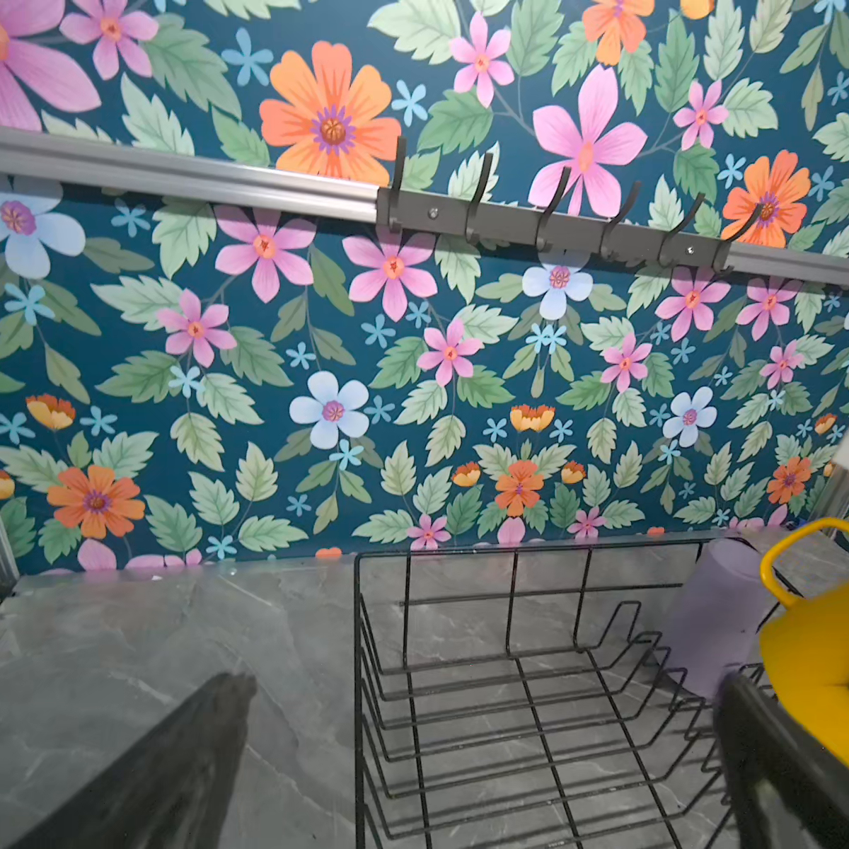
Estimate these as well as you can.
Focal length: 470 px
Input: Suppose you drive the end effector forward by 0.3m. Would you still come up short of the yellow mug? Yes or no?
Output: no
Input: How close are the fingertips to the lilac tumbler, distance-wise?
Output: about 0.419m
Input: Should the hand be moved left or right to match up with the yellow mug?
Output: right
